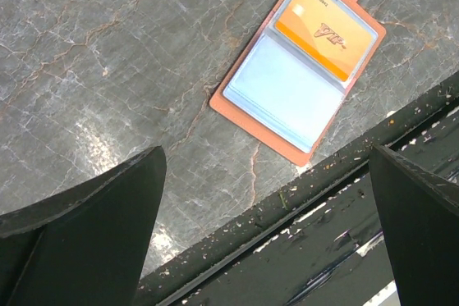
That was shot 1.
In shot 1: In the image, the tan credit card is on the right.
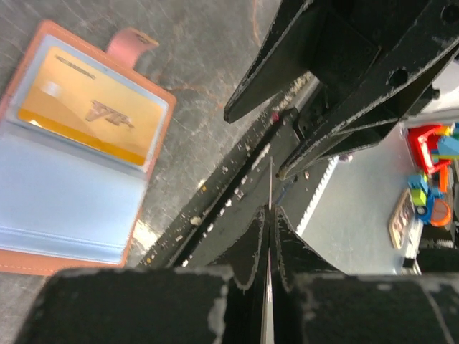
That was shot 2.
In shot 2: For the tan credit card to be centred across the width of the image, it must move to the right.
